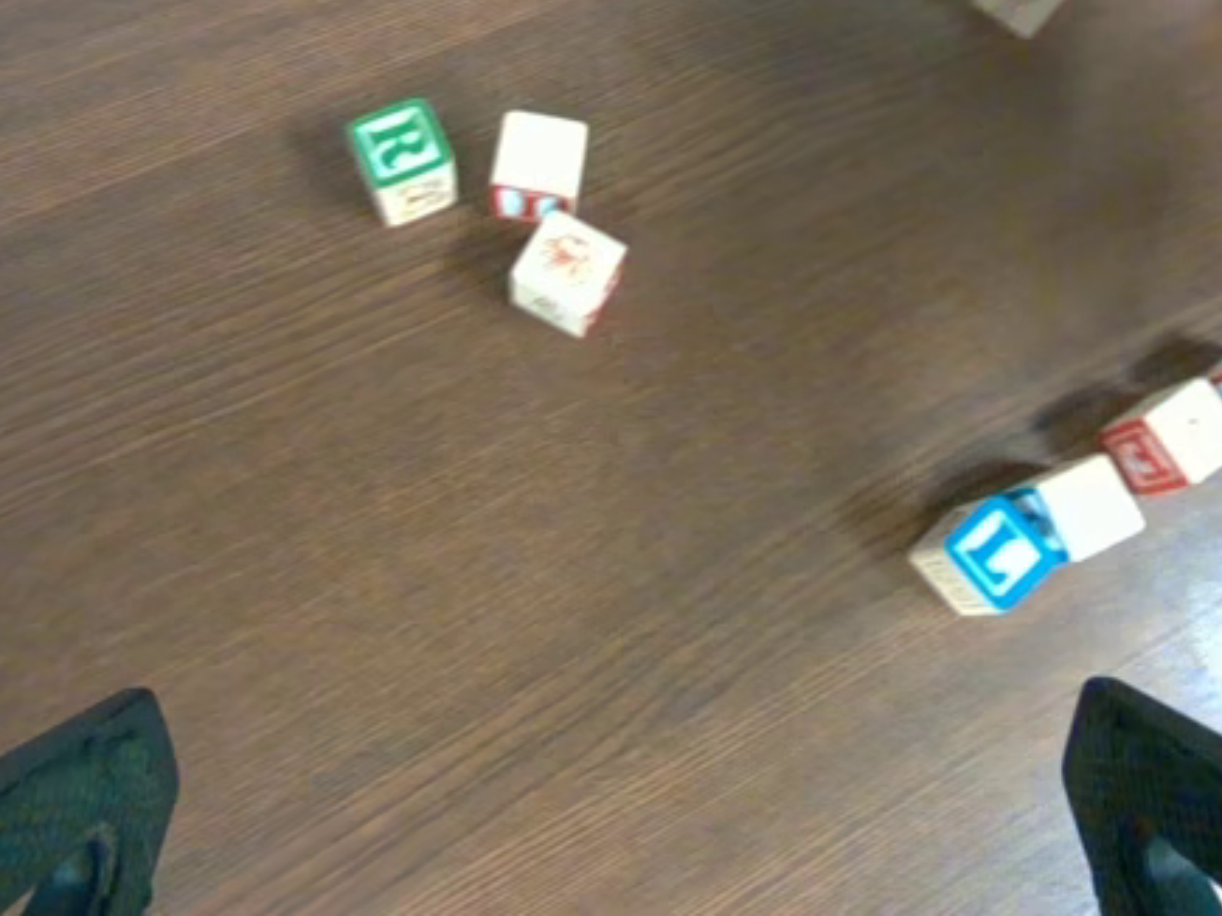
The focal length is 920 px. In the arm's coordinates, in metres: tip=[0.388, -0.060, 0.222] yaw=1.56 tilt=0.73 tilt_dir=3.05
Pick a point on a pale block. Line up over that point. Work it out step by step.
Pale block: pixel (571, 265)
Going straight down, the gripper lands at: (572, 687)
Gap right in the image ≈ -0.005 m
Gap up in the image ≈ 0.144 m
Image right, in the arm's axes = (cos(yaw), sin(yaw)) = (cos(1.56), sin(1.56)) = (0.011, 1.000)
Image up, in the arm's axes = (-sin(yaw), cos(yaw)) = (-1.000, 0.011)
Move = gap right × image right + gap up × image up = -0.005 × (0.011, 1.000) + 0.144 × (-1.000, 0.011) = (-0.144, -0.003) m
Goal = tip + move = (0.388, -0.060) + (-0.144, -0.003) = (0.244, -0.063) m
Distance to move = √((-0.144)² + (-0.003)²) = 0.144 m
Lined up to begin with (within 0.02 m)? 0.144 ≥ 0.02, so no
